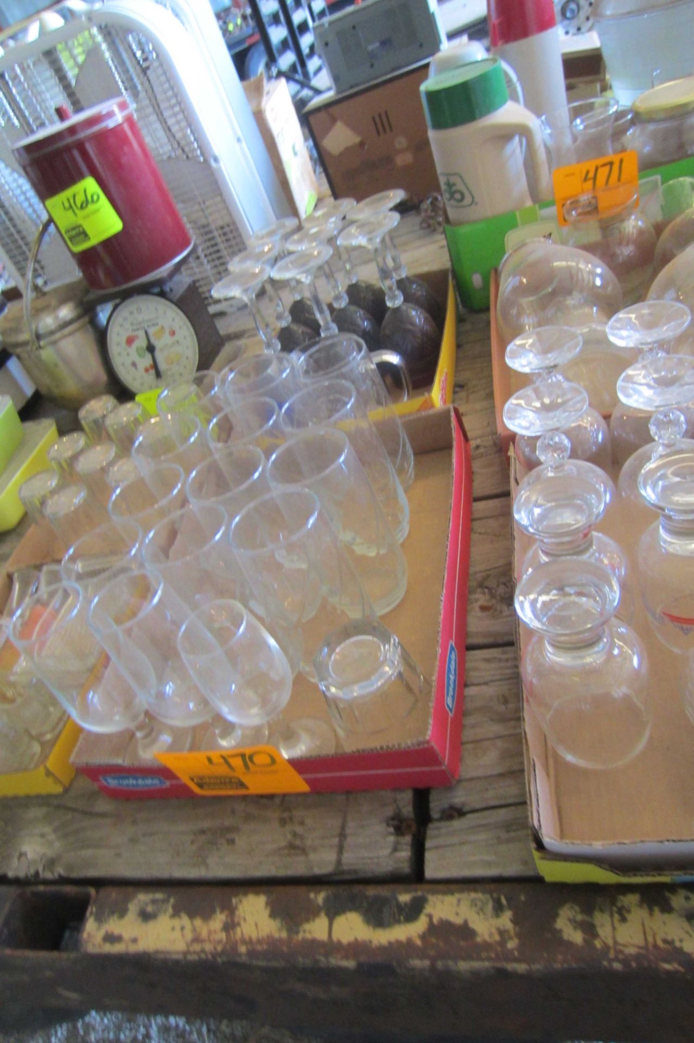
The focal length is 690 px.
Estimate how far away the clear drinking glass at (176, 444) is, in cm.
92.6
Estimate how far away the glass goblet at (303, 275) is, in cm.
103.9
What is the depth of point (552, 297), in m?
0.875
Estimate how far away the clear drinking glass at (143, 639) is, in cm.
63.1
